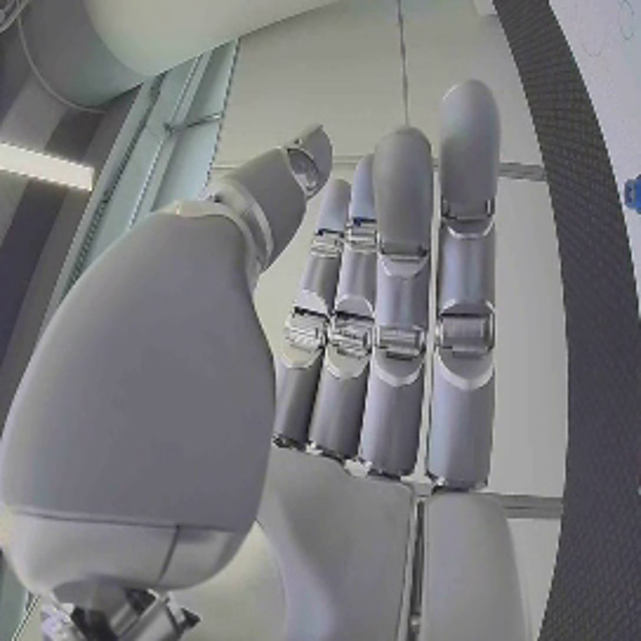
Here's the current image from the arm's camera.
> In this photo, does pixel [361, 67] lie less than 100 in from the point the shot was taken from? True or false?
True.
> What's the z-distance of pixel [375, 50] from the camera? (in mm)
1403 mm.
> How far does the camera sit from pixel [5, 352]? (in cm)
138.1 cm.
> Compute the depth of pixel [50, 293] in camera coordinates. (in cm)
136.7 cm.
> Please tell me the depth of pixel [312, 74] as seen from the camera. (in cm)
150.3 cm.
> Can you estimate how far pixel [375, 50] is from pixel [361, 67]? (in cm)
11.4 cm.
